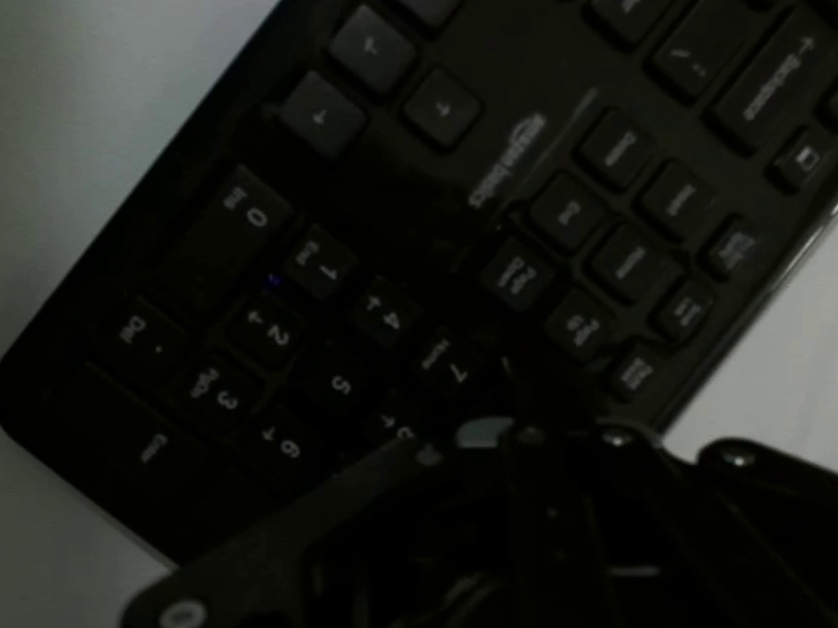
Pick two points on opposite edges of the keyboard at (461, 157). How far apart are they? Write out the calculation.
True size ≈ 13.4 cm
Endpoints: (276, 8), (716, 364)
Apparent size = √((716 − 276)² + (364 − 8)²) = 566 px
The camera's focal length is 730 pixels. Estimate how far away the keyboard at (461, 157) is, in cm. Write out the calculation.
Distance = focal length × true size ÷ apparent size = 730 × 13.4 ÷ 566 = 17.3 cm
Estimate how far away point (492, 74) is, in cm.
16.9
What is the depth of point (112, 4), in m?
0.171
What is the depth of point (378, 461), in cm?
11.9
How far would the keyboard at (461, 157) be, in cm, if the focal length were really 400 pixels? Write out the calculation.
Distance = focal length × true size ÷ apparent size = 400 × 13.4 ÷ 566 = 9.5 cm
